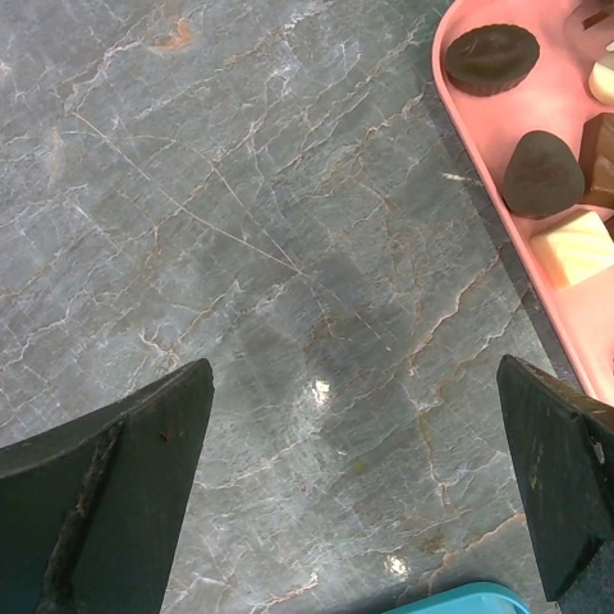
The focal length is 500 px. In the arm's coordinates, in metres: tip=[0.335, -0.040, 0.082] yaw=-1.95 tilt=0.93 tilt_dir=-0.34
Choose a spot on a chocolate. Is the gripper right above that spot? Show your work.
Chocolate: pixel (543, 173)
Where the gripper would land: (367, 360)
Gap right in the picture: about 0.070 m
Gap up in the picture: about 0.074 m
Picture right, in the arm's axes = (cos(yaw), sin(yaw)) = (cos(-1.95), sin(-1.95)) = (-0.370, -0.929)
Picture up, in the arm's axes = (-sin(yaw), cos(yaw)) = (0.929, -0.370)
Move = gap right * picture right + gap up * picture up = 0.070 * (-0.370, -0.929) + 0.074 * (0.929, -0.370) = (0.043, -0.092) m
Goal = tip + move = (0.335, -0.040) + (0.043, -0.092) = (0.378, -0.132) m
Length of the move = sqrt(0.043^2 + (-0.092)^2) = 0.102 m
Lined up (within 0.02 m)? 0.102 >= 0.02, so no
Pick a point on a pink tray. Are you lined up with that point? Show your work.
Pink tray: pixel (563, 330)
Where the gripper would land: (367, 360)
Gap right in the picture: about 0.080 m
Gap up in the picture: about 0.013 m
Picture right, in the arm's axes = (cos(yaw), sin(yaw)) = (cos(-1.95), sin(-1.95)) = (-0.370, -0.929)
Picture up, in the arm's axes = (-sin(yaw), cos(yaw)) = (0.929, -0.370)
Move = gap right * picture right + gap up * picture up = 0.080 * (-0.370, -0.929) + 0.013 * (0.929, -0.370) = (-0.018, -0.079) m
Goal = tip + move = (0.335, -0.040) + (-0.018, -0.079) = (0.317, -0.119) m
Length of the move = sqrt((-0.018)^2 + (-0.079)^2) = 0.081 m
Lined up (within 0.02 m)? 0.081 >= 0.02, so no
